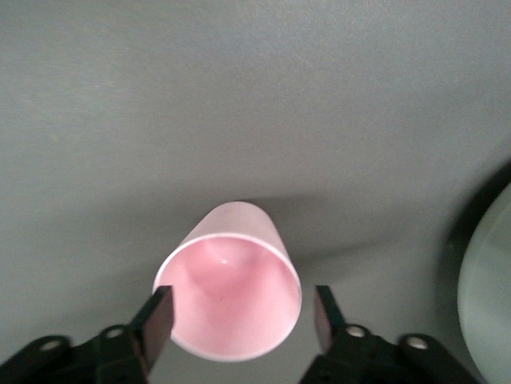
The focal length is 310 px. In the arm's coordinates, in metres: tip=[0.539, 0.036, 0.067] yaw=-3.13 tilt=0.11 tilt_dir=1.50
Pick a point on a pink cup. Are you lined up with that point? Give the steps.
Pink cup: at (231, 274)
Where the gripper would land: (243, 247)
Error right in the image ≈ -0.009 m
Error up in the image ≈ -0.018 m
Image right, in the arm's axes = (cos(yaw), sin(yaw)) = (cos(-3.13), sin(-3.13)) = (-1.000, -0.012)
Image up, in the arm's axes = (-sin(yaw), cos(yaw)) = (0.012, -1.000)
Move = error right × image right + error up × image up = -0.009 × (-1.000, -0.012) + (-0.018) × (0.012, -1.000) = (0.009, 0.018) m
New position = tip + move = (0.539, 0.036) + (0.009, 0.018) = (0.548, 0.054) m
Distance to move = √(0.009² + 0.018²) = 0.02012 m
Lined up (within 0.02 m)? 0.02012 ≥ 0.02, so no
